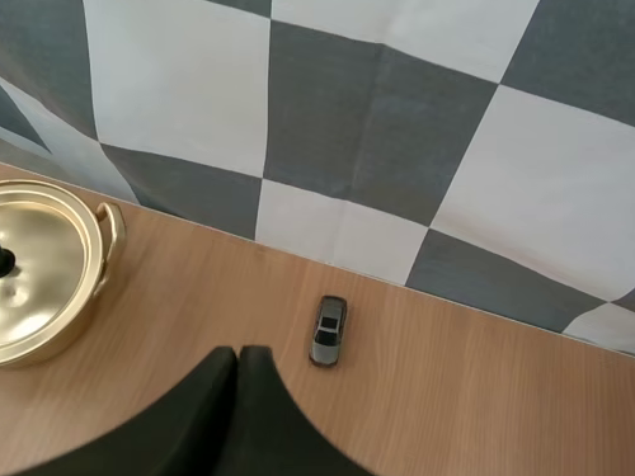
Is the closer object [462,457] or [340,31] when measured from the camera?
[340,31]

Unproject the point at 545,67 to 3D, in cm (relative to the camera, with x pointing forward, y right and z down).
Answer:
(28.7, 13.1, -9.8)

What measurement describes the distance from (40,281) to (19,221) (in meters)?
0.07

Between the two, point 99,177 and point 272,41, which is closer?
point 272,41

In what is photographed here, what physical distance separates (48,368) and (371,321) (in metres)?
0.29

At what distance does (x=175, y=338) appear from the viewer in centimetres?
44.3

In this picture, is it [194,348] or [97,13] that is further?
[194,348]

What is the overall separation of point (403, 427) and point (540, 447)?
0.12m

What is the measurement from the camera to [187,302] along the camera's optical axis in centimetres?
46.1

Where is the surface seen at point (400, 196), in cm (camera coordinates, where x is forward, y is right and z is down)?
(41.5, 6.9, -3.5)

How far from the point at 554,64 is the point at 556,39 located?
15 millimetres

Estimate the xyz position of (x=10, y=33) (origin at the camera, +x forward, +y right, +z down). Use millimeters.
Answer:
(403, -262, -175)

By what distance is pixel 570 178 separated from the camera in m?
0.34

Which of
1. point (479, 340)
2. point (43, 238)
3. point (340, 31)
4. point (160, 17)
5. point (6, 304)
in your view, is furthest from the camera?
point (479, 340)

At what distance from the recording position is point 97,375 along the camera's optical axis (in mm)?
420

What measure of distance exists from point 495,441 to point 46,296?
0.39m

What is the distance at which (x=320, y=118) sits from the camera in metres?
0.38

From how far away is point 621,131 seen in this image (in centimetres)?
30.1

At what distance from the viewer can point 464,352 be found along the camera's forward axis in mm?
465

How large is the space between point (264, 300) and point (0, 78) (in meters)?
0.34

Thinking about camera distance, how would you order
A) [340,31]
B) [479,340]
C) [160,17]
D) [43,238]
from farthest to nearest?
[479,340], [43,238], [160,17], [340,31]

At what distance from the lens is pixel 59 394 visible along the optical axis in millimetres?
410

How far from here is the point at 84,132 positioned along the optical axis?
0.46m
